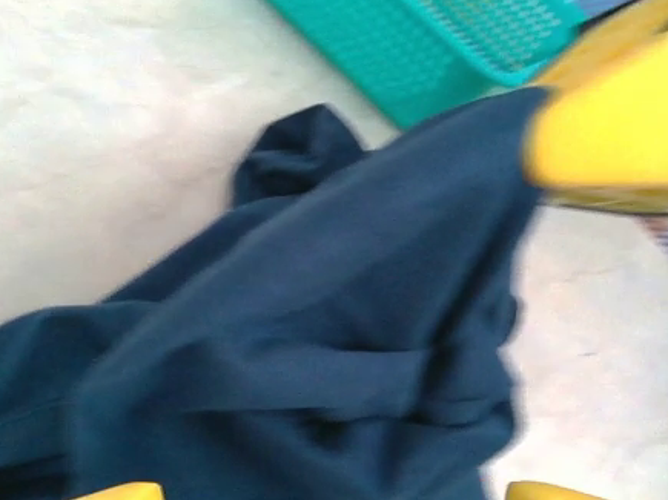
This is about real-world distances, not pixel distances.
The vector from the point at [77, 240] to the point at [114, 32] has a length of 7.9 inches.
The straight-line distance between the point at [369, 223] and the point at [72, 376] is 6.9 inches.
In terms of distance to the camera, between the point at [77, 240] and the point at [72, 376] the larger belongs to the point at [77, 240].
